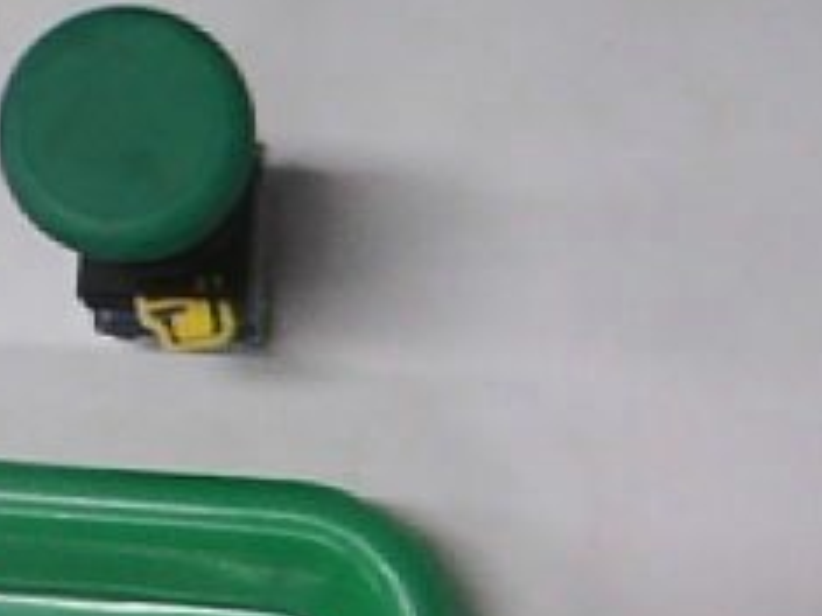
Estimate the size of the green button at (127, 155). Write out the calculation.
Real size ≈ 3.8 cm
Edges: (127, 8), (127, 260)
Size in the image = 260 - 8 = 252 px
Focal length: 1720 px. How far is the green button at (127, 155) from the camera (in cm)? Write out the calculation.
Depth = focal length · real size / size in the image = 1720 · 3.8 / 252 = 25.9 cm
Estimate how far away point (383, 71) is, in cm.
33.2
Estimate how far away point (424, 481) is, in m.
0.32
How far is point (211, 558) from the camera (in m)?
0.30
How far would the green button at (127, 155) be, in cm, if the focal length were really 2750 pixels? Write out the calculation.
Depth = focal length · real size / size in the image = 2750 · 3.8 / 252 = 41.5 cm
